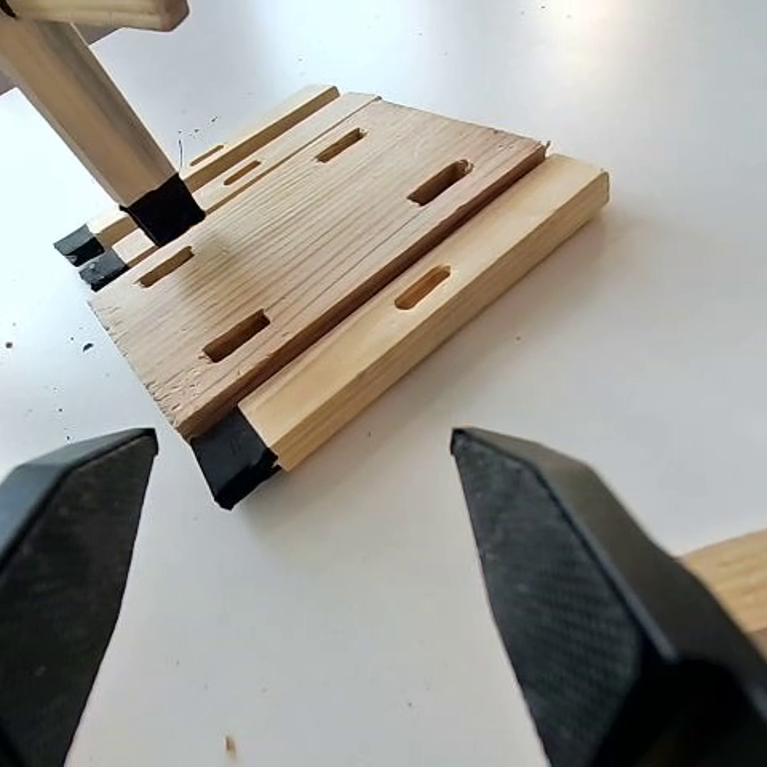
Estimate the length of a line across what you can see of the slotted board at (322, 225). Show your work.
Real size ≈ 21.8 cm
Opposite edges: (138, 373), (455, 119)
Size in the image = √((455 - 138)² + (373 - 119)²) = 406 px
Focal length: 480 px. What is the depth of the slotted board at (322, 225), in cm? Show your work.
Depth = focal length × real size / size in the image = 480 × 21.8 / 406 = 25.8 cm
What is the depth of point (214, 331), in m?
0.226
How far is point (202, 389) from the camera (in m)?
0.205
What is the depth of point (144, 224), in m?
0.262
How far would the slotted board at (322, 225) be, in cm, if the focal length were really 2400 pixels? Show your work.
Depth = focal length × real size / size in the image = 2400 × 21.8 / 406 = 128.9 cm
